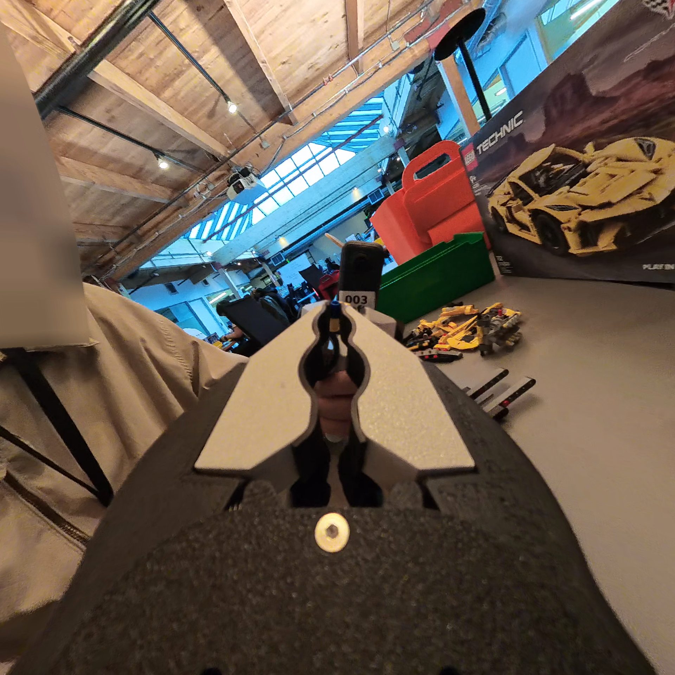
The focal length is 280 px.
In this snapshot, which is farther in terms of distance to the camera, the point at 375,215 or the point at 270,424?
the point at 375,215

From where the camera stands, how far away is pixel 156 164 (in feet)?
13.328

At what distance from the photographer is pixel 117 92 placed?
2624 millimetres

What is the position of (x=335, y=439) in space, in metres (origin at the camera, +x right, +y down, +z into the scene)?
(-0.001, 0.093, 0.257)

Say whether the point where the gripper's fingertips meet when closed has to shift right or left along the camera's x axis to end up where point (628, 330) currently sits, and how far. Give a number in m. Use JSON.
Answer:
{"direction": "right", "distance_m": 0.286}

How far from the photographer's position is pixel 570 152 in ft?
1.084

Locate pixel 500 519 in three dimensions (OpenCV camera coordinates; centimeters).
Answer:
(3.2, 3.5, 5.5)

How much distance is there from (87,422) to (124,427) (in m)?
0.038

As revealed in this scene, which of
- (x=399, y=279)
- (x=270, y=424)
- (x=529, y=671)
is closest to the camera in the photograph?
(x=529, y=671)

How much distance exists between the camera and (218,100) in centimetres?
367.2

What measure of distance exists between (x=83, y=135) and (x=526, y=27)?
607.6cm

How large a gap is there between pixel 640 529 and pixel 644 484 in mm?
29

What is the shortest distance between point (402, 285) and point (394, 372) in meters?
0.545

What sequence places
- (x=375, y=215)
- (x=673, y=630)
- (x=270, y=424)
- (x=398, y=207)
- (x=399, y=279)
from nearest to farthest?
(x=270, y=424) → (x=673, y=630) → (x=399, y=279) → (x=398, y=207) → (x=375, y=215)

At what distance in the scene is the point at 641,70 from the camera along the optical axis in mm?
241

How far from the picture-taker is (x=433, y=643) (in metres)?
0.038

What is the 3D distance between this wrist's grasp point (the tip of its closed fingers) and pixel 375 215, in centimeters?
93.0

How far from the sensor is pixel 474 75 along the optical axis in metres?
2.303

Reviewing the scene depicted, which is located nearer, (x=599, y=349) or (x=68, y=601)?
(x=68, y=601)

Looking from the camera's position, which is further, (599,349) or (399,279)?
(399,279)

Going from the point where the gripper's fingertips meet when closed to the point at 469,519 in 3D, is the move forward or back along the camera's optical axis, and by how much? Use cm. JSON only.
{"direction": "back", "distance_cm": 9.7}

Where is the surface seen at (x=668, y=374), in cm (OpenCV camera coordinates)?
(25.4, 2.8, 21.7)

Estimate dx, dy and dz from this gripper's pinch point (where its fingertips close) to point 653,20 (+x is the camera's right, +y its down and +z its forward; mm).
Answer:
(248, -232, 69)

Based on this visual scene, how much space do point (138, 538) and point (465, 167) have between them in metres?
0.661

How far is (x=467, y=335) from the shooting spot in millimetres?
429

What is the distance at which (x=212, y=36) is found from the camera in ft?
9.412

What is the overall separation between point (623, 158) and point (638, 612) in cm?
37.4
